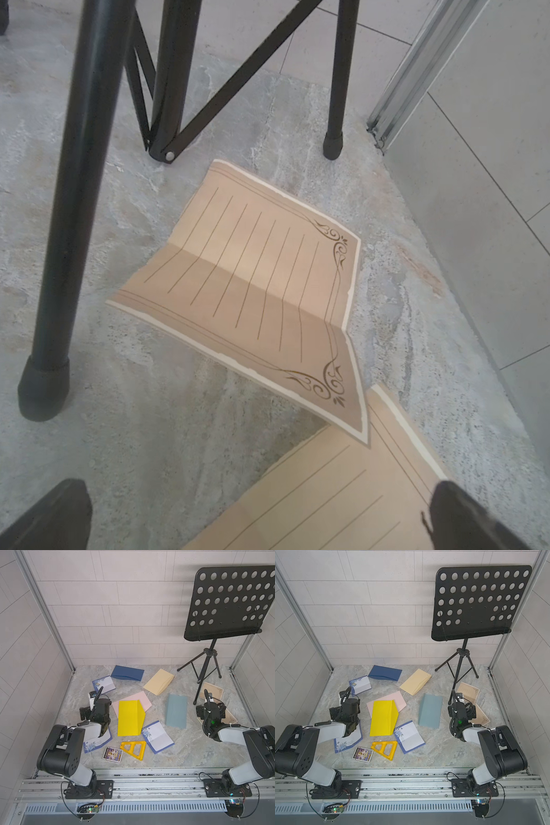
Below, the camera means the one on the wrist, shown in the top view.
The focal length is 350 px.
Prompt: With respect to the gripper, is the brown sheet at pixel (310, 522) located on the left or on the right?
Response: Looks like right.

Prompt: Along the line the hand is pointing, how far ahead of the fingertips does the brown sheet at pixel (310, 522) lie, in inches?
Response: 1.6 inches forward.

